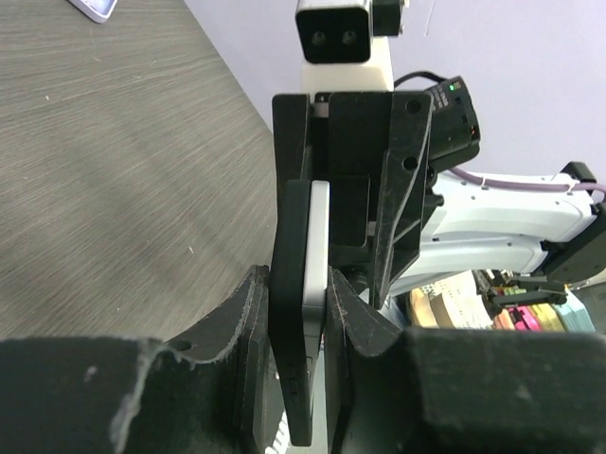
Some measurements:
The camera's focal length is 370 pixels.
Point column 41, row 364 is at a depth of 32 mm.
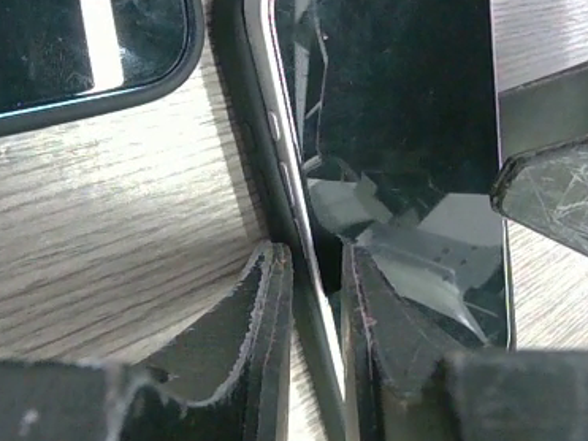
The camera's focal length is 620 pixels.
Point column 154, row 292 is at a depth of 136 mm.
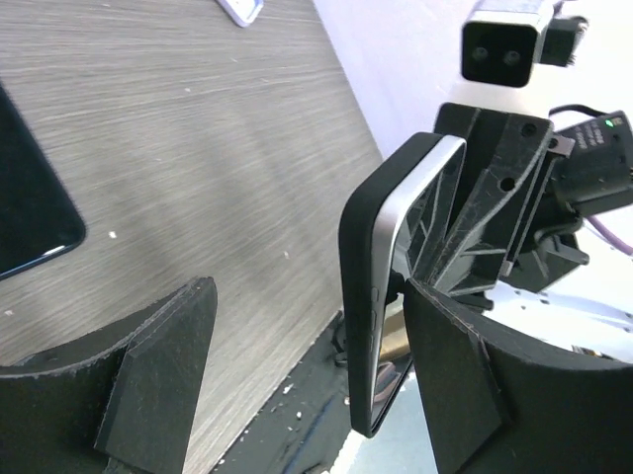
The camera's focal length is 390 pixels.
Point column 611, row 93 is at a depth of 532 mm.
